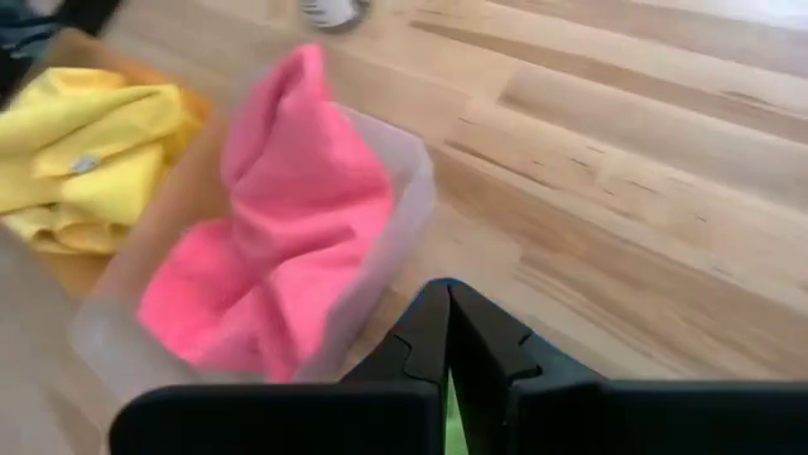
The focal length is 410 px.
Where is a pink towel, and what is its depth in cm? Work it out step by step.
Position in the image: (250, 279)
Edge pixels: (209, 367), (340, 111)
Apparent size = √((340 − 209)² + (367 − 111)²) = 288 px
Real size ≈ 21.1 cm
Depth = focal length × real size ÷ apparent size = 410 × 21.1 ÷ 288 = 30.0 cm
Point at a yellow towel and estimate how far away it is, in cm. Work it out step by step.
Position in the image: (96, 132)
Edge pixels: (23, 236), (125, 83)
Apparent size = √((125 − 23)² + (236 − 83)²) = 184 px
Real size ≈ 16.1 cm
Depth = focal length × real size ÷ apparent size = 410 × 16.1 ÷ 184 = 35.9 cm
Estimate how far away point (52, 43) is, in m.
0.433
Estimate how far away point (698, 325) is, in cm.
25.2
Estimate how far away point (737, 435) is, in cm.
3.5
